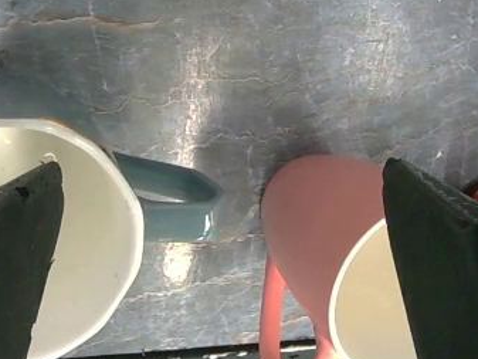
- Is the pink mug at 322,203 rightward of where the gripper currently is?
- yes
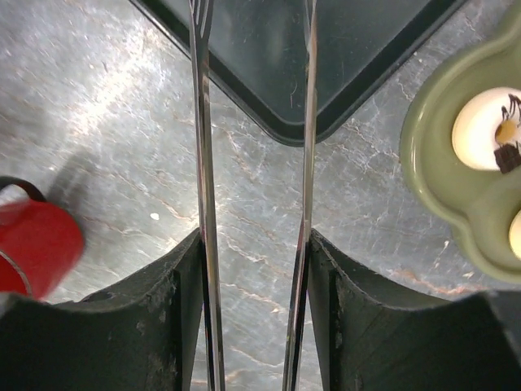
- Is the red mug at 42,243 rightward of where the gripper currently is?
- no
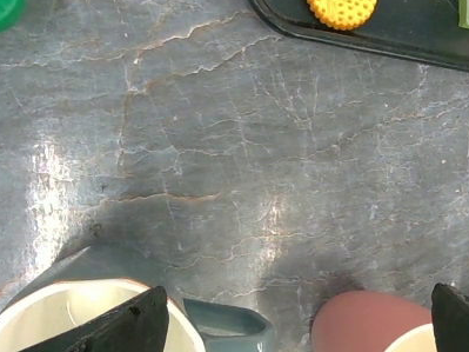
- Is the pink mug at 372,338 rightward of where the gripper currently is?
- yes
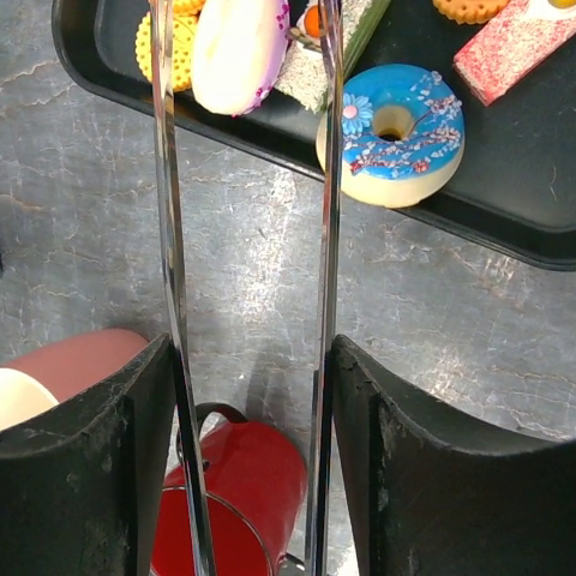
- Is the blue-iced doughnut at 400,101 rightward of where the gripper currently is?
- yes
